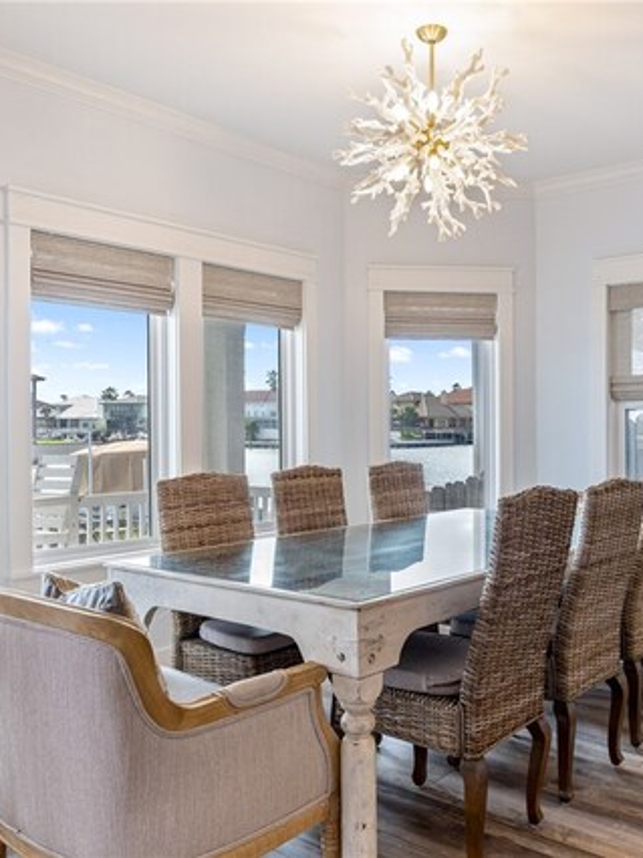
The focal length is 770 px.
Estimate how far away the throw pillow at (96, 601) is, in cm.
173.2
